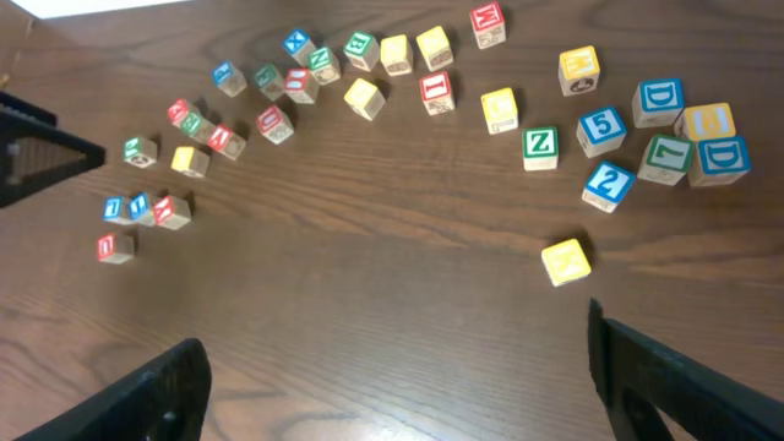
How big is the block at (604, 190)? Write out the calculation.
True size ≈ 3.8 cm
Edge pixels: (596, 207), (618, 167)
Apparent size = √((618 - 596)² + (207 - 167)²) = 46 px
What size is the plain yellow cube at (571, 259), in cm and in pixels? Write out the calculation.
True size ≈ 3.2 cm
Edge pixels: (547, 269), (585, 255)
Apparent size = √((585 - 547)² + (269 - 255)²) = 40 px
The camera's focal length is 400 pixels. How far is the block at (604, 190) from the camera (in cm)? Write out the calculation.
Depth = focal length · true size / apparent size = 400 · 3.8 / 46 = 33.0 cm
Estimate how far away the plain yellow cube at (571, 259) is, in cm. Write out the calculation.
Depth = focal length · true size / apparent size = 400 · 3.2 / 40 = 32.0 cm
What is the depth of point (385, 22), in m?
0.500
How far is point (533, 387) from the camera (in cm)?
34.1
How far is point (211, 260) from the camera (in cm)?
49.3
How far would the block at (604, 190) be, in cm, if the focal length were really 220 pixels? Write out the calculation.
Depth = focal length · true size / apparent size = 220 · 3.8 / 46 = 18.2 cm
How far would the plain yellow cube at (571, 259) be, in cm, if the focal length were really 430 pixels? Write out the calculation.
Depth = focal length · true size / apparent size = 430 · 3.2 / 40 = 34.4 cm
